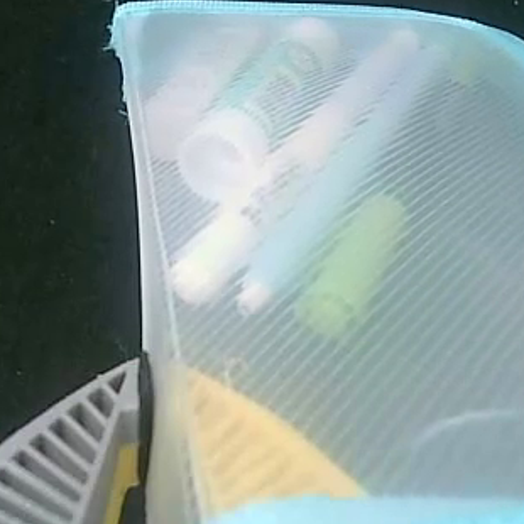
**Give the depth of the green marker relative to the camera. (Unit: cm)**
The camera is 22.8 cm from the green marker.

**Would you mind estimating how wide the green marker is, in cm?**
It's about 1.8 cm across.

